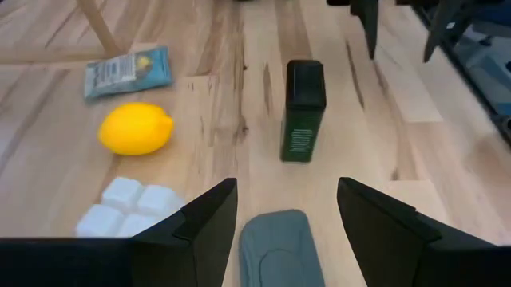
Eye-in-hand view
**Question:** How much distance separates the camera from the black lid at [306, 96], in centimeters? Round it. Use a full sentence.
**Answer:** Measured from the camera, the black lid at [306, 96] is 21 cm away.

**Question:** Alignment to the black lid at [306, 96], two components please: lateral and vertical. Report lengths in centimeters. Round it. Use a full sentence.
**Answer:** You point straight at the black lid at [306, 96] after moving 3 cm to the right and 2 cm up.

